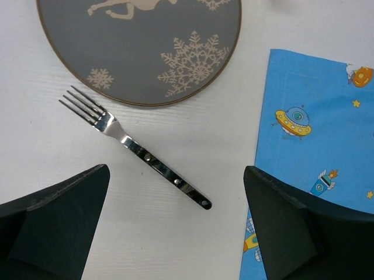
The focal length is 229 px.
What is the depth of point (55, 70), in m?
0.246
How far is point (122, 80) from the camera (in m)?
0.248
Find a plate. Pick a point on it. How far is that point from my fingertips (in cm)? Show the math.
Where the fingertips would meet: pixel (176, 169), depth: about 14.9 cm
Plate: pixel (140, 47), depth: about 25.4 cm
Forward = object depth - fingertip depth = 25.4 - 14.9 = 10.5 cm
Right of the fingertips: about -4.4 cm
Down from the fingertips: about -12.5 cm
Straight-line distance = sqrt(forward^2 + right^2 + down^2) = sqrt(10.5^2 + (-4.4)^2 + (-12.5)^2) = 16.9 cm
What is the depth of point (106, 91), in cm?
24.1
